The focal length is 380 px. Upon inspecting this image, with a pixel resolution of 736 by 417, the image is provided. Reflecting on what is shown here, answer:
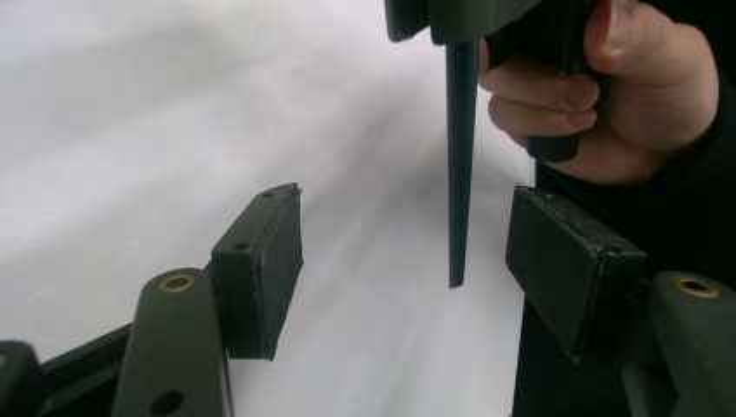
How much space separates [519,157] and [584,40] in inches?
9.07

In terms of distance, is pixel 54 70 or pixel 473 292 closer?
pixel 54 70

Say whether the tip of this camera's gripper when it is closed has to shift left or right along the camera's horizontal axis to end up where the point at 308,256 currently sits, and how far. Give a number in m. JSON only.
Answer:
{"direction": "left", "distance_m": 0.035}

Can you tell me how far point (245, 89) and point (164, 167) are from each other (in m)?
0.063

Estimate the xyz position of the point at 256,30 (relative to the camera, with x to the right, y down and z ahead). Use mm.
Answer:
(-62, -99, 208)

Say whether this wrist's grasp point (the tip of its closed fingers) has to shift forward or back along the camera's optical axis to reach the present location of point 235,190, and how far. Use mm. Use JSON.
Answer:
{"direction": "forward", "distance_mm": 43}

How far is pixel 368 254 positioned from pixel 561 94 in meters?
0.107

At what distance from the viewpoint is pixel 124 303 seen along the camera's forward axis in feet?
0.370

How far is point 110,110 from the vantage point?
138 mm

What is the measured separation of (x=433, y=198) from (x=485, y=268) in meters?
0.054

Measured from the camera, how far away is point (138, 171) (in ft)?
0.438

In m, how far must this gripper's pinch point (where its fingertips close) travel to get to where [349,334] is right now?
0.069

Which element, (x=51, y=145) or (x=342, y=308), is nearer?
(x=51, y=145)

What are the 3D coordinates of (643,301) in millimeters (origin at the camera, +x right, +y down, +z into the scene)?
(51, 17, 69)

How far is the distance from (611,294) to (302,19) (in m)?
0.234

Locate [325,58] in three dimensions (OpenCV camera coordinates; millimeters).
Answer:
(-27, -94, 236)

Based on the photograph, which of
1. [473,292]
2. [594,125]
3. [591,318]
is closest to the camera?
[591,318]

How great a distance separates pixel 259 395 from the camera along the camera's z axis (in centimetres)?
12.4

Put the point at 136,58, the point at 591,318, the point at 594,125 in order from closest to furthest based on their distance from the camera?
the point at 591,318, the point at 136,58, the point at 594,125

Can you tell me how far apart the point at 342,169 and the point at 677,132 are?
15.1 cm

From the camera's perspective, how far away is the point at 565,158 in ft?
0.579

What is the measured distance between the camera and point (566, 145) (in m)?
0.171

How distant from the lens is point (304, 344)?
14.1 centimetres

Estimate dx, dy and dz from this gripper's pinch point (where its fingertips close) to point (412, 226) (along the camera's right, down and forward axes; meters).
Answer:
(0.015, 0.008, 0.100)

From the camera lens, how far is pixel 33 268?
0.341ft

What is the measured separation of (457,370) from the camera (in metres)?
0.181

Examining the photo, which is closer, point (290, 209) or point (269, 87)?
point (290, 209)
